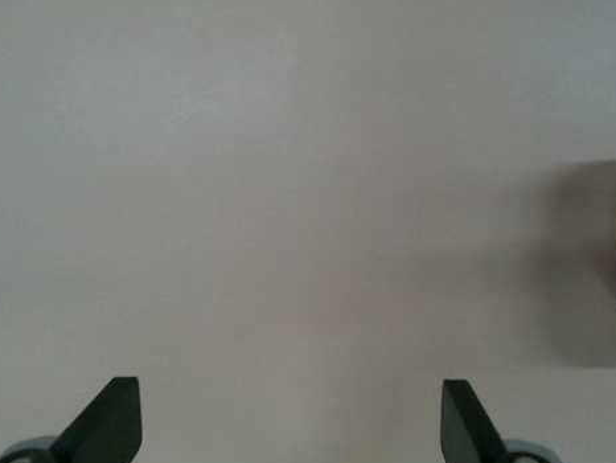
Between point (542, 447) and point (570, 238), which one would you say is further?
point (542, 447)

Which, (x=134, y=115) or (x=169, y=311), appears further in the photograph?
(x=169, y=311)

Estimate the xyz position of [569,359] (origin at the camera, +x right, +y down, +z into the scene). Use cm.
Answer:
(33.4, 16.3, 64.7)

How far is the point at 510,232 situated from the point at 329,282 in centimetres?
23.3

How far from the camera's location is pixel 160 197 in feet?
2.137

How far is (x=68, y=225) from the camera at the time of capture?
66.9cm

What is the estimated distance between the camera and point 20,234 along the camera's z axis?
67.8cm

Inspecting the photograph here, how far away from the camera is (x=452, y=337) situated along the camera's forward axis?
0.655 metres

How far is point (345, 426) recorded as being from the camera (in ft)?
2.270

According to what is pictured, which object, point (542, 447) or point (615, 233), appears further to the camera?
point (542, 447)

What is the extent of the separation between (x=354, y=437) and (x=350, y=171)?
356 millimetres

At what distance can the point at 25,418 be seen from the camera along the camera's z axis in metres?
0.731

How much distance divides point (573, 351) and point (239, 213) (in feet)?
1.502

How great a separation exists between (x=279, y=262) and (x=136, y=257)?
18.6 centimetres

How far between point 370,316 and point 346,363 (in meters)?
0.071

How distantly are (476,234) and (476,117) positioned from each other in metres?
0.143

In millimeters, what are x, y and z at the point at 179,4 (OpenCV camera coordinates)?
(-153, -270, 603)

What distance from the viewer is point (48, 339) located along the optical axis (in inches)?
27.71

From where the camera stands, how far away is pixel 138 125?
25.03 inches

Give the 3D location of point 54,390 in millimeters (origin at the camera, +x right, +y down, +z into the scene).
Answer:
(-348, 219, 718)

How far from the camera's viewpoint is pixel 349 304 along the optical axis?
0.658 m
